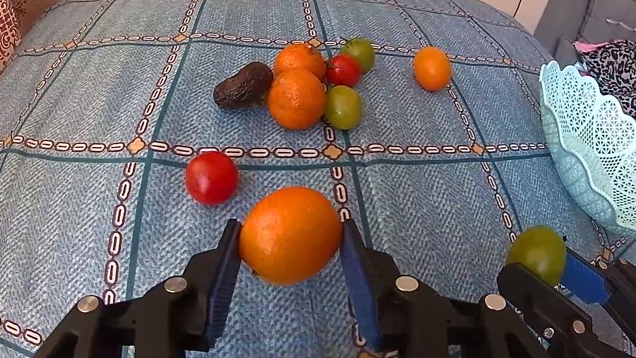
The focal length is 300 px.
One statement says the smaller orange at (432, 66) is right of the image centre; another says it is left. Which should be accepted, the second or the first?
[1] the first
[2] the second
1

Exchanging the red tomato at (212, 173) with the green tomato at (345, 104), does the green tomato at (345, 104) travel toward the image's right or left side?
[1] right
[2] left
2

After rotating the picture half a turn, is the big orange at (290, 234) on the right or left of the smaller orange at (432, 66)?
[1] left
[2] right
2

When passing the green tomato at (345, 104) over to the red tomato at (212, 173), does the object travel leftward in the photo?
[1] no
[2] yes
2

